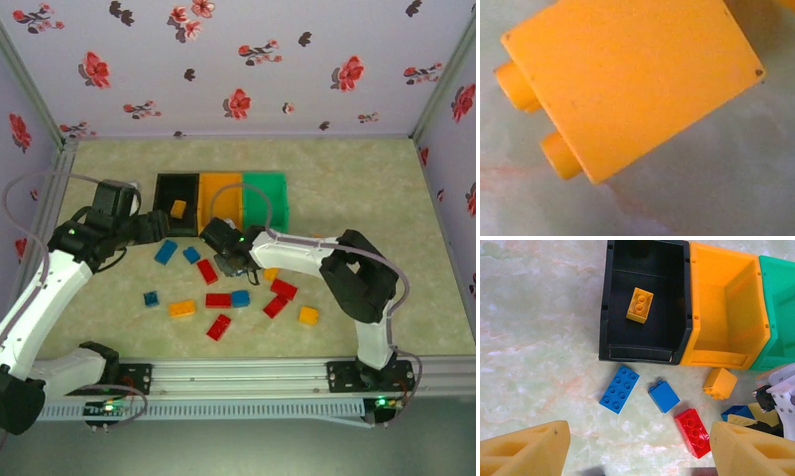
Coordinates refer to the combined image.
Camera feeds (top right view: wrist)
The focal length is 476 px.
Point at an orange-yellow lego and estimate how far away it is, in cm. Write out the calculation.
Position in the image: (632, 56)
Edge pixels: (546, 112), (724, 1)
Span in pixels = sqrt((724 - 546)^2 + (112 - 1)^2) = 210 px
Physical span: about 3.8 cm
Distance from the camera = focal length * physical span / span in pixels = 476 * 3.8 / 210 = 8.6 cm
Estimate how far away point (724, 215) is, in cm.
12.0
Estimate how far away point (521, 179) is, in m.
0.114
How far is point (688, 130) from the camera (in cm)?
11.9
